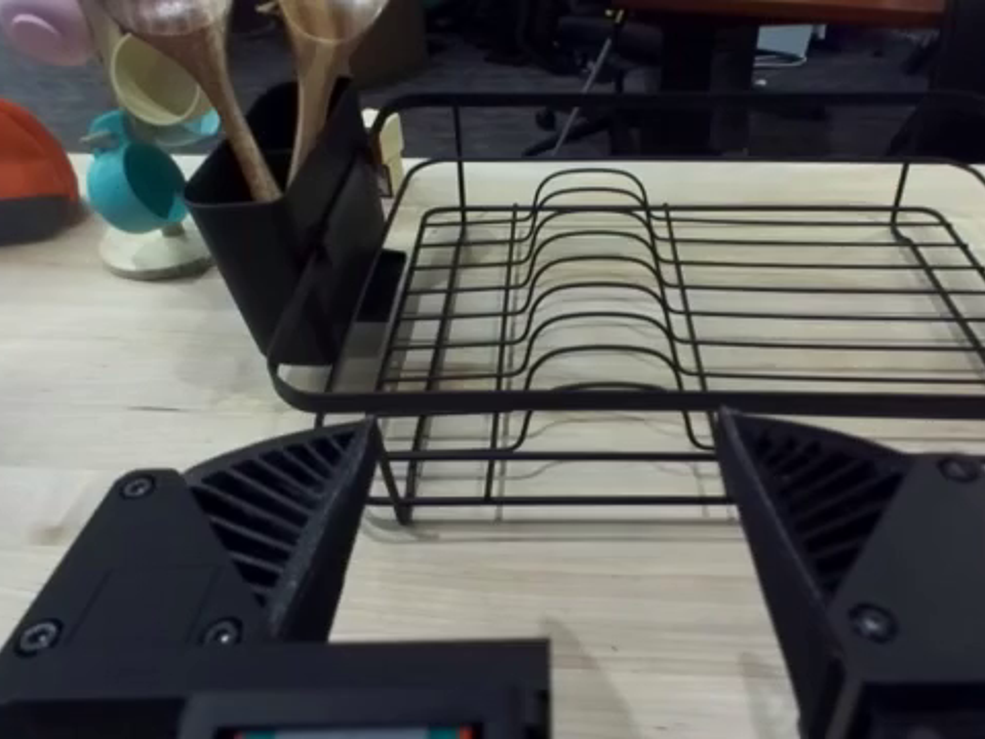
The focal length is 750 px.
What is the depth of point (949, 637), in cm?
11.0
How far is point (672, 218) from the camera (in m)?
0.55
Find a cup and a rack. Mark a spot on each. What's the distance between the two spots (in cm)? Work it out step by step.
Cup: pixel (134, 175), depth ≈ 46.7 cm
Rack: pixel (614, 308), depth ≈ 47.3 cm
Difference across the image ≈ 31.0 cm
Depth difference = 47.3 - 46.7 = 0.6 cm
Straight-line distance = sqrt(difference across the image^2 + depth difference^2) = sqrt(31.0^2 + 0.6^2) = 31.0 cm
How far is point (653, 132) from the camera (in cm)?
269.9
